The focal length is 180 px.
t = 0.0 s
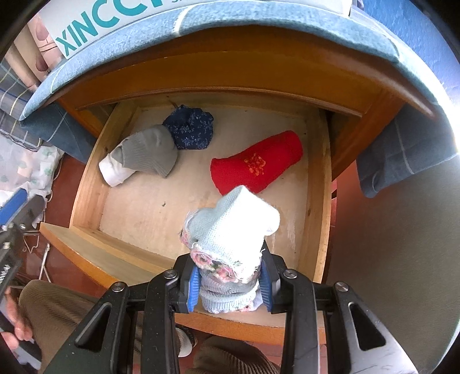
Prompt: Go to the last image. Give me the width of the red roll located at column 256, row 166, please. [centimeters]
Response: 5.8 centimeters.

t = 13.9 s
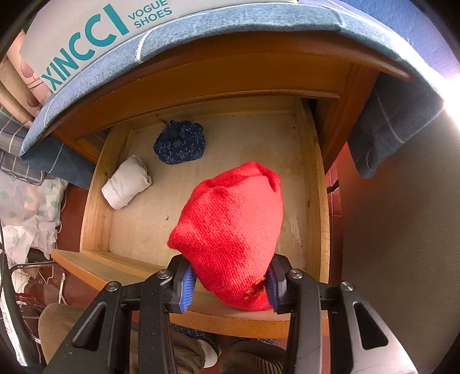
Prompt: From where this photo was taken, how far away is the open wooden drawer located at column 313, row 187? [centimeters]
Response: 19.4 centimeters.

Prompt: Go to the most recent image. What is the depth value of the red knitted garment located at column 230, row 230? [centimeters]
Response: 7.8 centimeters.

